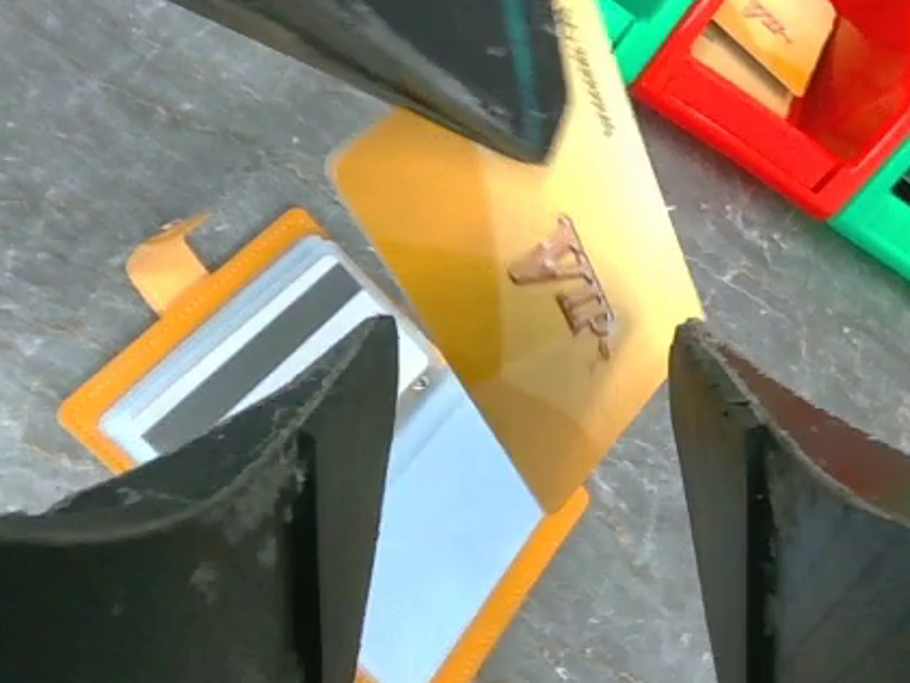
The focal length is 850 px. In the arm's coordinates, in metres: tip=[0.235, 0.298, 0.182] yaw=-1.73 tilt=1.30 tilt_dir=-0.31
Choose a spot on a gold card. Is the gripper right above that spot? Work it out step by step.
Gold card: pixel (543, 277)
Spot straight below the gripper: (531, 338)
Error right in the picture ≈ -0.004 m
Error up in the picture ≈ 0.006 m
Picture right, in the arm's axes = (cos(yaw), sin(yaw)) = (cos(-1.73), sin(-1.73)) = (-0.159, -0.987)
Picture up, in the arm's axes = (-sin(yaw), cos(yaw)) = (0.987, -0.159)
Move = error right × picture right + error up × picture up = -0.004 × (-0.159, -0.987) + 0.006 × (0.987, -0.159) = (0.007, 0.003) m
Target = tip + move = (0.235, 0.298) + (0.007, 0.003) = (0.242, 0.301) m
Length of the move = √(0.007² + 0.003²) = 0.008 m
Lined up (within 0.02 m)? 0.008 < 0.02, so yes
